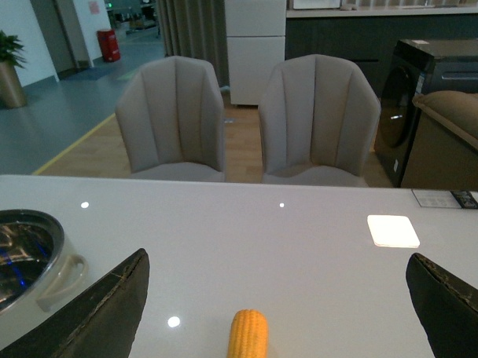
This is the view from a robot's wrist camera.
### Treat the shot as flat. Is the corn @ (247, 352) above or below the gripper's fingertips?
Below

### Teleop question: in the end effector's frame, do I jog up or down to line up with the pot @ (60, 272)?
down

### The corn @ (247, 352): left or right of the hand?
left

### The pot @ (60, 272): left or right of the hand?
left

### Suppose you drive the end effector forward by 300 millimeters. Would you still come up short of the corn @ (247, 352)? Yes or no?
No

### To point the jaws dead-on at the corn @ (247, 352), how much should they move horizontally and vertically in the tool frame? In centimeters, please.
left: 1.4, down: 27.9

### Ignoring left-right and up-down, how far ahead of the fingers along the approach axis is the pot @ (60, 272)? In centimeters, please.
21.3

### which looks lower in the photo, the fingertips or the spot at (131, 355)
The spot at (131, 355)

